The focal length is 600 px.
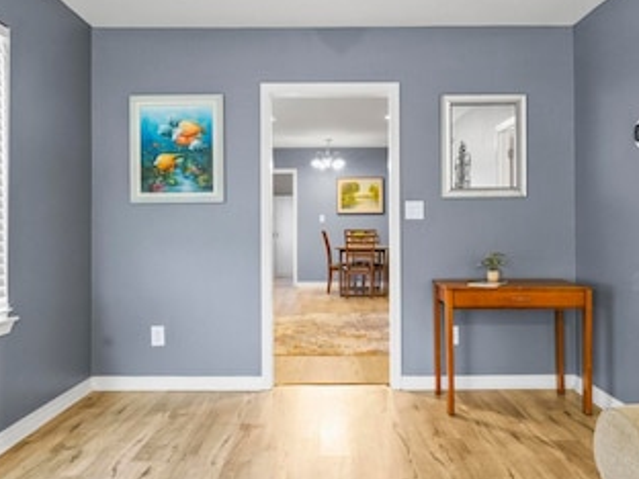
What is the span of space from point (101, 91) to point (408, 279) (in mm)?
2268

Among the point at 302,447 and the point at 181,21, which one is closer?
the point at 302,447

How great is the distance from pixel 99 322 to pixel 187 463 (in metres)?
1.46

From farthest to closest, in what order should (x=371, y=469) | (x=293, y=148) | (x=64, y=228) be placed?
(x=293, y=148) → (x=64, y=228) → (x=371, y=469)

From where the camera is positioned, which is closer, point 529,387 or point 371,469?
point 371,469

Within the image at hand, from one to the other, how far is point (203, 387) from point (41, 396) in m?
0.96

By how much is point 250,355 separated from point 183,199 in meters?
1.07

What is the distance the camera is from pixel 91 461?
8.96 ft

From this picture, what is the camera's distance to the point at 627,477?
1.23 meters

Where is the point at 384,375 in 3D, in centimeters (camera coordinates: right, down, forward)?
(44, 91, 410)

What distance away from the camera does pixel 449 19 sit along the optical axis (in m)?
3.59

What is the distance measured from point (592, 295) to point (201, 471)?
233 centimetres

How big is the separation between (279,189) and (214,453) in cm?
813

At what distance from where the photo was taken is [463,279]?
380 centimetres

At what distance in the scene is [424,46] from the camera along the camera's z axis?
373 centimetres

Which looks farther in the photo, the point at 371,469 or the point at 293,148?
the point at 293,148

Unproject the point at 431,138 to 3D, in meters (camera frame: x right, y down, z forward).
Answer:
(0.71, -0.65, 3.76)

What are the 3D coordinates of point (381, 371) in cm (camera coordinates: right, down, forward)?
(44, 91, 419)

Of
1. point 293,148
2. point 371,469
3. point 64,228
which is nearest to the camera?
point 371,469

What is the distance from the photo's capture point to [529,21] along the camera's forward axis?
364 cm

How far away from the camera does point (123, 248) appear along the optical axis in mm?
3812

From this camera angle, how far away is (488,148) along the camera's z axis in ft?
12.4

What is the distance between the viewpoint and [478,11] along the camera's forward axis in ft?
11.3
